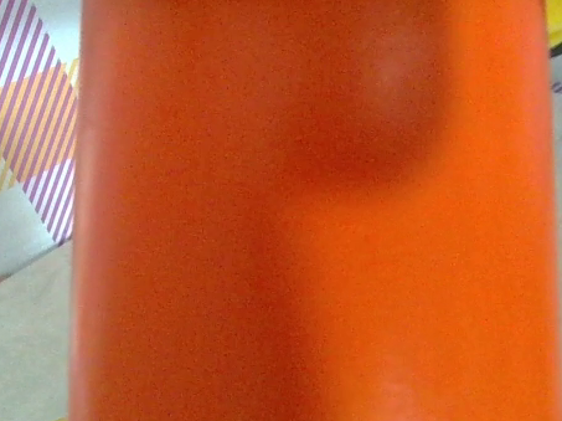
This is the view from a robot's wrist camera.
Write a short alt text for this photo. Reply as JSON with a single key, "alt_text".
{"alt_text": "Blurry close-up of a smooth orange object filling most of the view, with a striped purple and orange pattern at the left edge"}
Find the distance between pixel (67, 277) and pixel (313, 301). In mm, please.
~486mm
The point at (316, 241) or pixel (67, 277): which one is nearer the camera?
Pretty sure it's the point at (316, 241).
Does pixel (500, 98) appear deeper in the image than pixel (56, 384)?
no
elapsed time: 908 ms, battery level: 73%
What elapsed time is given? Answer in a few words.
908 ms
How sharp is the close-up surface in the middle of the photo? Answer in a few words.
Blurry and out of focus
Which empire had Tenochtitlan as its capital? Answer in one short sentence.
Tenochtitlan was the capital of the Aztec Empire.
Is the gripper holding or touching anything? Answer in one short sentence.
No gripper fingers can be made out, so it isn't clear whether the orange object up close is being held.
